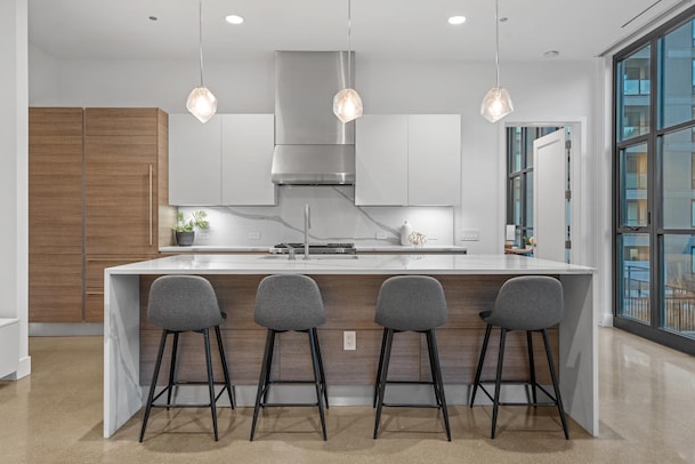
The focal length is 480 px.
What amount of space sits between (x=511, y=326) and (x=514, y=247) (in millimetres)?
5087

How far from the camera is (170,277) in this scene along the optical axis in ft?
8.26

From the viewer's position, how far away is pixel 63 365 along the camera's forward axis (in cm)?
390

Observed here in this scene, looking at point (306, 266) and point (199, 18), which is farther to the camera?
point (199, 18)

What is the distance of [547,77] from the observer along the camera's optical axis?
551cm

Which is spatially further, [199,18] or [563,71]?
[563,71]

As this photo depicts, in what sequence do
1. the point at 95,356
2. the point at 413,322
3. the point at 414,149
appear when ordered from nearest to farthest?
the point at 413,322, the point at 95,356, the point at 414,149

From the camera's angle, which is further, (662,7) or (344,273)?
(662,7)

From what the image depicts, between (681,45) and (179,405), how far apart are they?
16.9 ft

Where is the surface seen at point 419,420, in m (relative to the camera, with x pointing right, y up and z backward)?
(0.43, -1.11, -2.81)

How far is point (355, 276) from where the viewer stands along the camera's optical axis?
299 centimetres

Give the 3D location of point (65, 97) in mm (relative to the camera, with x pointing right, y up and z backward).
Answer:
(-3209, 1527, -5412)

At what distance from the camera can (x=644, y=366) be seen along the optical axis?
388cm

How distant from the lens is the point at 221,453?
2403mm

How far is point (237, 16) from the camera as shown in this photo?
4296 millimetres

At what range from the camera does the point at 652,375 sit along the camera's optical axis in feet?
11.9

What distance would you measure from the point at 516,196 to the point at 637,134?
109 inches

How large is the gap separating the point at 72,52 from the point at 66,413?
404 cm

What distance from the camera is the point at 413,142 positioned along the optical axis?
16.7 feet

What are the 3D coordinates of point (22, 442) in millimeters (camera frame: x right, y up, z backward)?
(-1718, -1112, -2508)

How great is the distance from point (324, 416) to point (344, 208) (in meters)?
3.01

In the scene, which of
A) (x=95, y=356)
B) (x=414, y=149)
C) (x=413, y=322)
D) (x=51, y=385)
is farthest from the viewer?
(x=414, y=149)

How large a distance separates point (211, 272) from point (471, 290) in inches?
62.4
